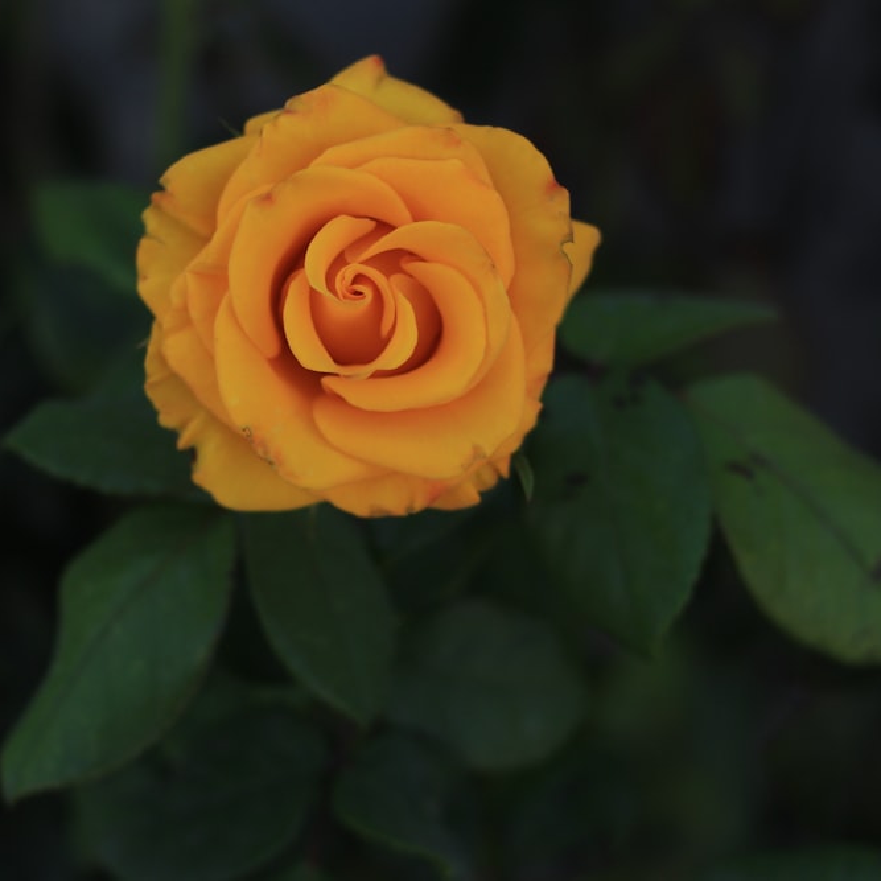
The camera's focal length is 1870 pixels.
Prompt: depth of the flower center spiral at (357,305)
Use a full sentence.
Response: The distance between the lens and the flower center spiral at (357,305) is 32.4 cm.

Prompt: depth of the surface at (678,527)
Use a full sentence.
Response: The distance between the lens and the surface at (678,527) is 38.1 cm.

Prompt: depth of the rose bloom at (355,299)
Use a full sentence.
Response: The distance between the lens and the rose bloom at (355,299) is 32.5 cm.

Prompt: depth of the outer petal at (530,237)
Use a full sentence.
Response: The distance between the lens and the outer petal at (530,237) is 32.2 cm.

